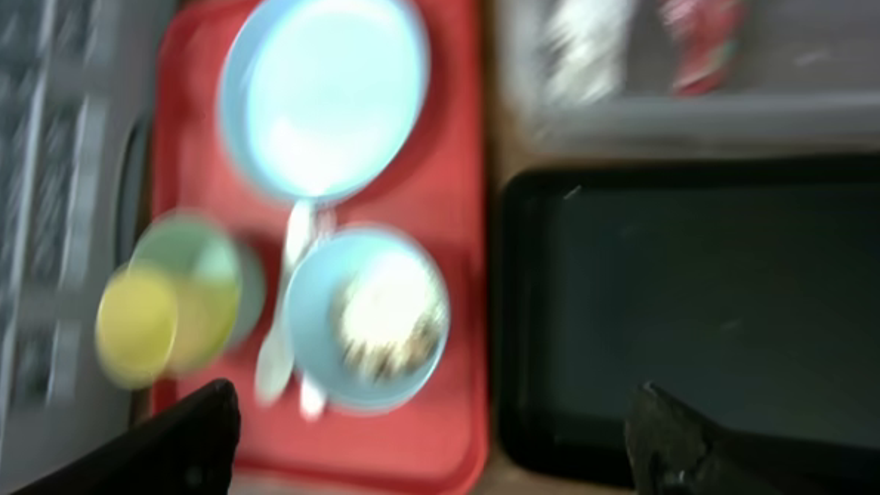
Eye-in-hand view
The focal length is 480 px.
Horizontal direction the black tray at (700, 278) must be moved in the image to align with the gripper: left.
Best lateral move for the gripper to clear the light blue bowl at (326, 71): right.
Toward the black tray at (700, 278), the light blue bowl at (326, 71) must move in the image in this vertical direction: down.
